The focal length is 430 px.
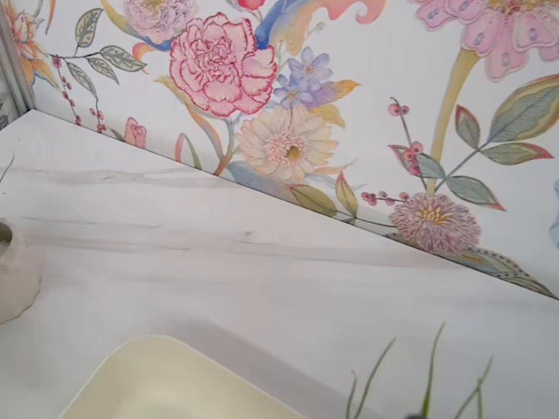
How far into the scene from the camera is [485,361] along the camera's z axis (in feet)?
1.53

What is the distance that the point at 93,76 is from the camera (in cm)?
64.3

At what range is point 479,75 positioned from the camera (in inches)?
17.37

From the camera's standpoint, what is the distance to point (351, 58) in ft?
1.56

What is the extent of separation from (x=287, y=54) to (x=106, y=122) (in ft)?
1.19

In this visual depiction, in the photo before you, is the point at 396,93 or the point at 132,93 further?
the point at 132,93

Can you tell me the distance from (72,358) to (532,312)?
0.48 meters

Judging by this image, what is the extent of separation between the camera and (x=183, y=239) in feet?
1.78

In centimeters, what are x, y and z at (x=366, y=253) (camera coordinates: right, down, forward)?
(9.6, 4.9, 55.1)

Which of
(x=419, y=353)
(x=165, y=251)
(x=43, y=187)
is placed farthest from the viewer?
(x=43, y=187)

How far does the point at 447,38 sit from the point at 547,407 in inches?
12.56

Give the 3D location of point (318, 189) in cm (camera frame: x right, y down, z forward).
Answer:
(4.3, -2.5, 58.8)

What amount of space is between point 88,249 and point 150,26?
290mm

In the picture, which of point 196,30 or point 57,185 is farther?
point 57,185

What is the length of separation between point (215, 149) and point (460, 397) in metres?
0.40

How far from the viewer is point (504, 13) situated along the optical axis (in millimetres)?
408

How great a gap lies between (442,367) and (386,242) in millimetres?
150

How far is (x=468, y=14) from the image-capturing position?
1.368 ft

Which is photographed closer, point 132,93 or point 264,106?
point 264,106

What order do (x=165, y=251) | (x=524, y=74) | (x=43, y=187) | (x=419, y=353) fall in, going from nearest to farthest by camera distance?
(x=524, y=74) < (x=419, y=353) < (x=165, y=251) < (x=43, y=187)

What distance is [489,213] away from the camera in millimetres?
515

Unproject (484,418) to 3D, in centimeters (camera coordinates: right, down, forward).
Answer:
(17.2, 17.2, 42.9)

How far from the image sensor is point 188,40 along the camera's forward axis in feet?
1.77
